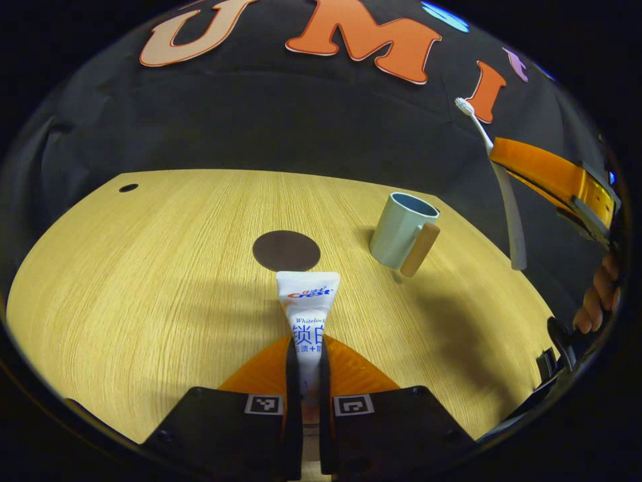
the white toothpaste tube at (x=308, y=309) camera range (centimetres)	14.3
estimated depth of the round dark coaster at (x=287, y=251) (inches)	12.8
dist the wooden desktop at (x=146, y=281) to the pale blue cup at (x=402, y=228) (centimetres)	37.2
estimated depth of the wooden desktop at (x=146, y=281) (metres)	0.209
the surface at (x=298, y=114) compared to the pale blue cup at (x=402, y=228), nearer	pale blue cup at (x=402, y=228)
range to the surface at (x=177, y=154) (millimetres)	445
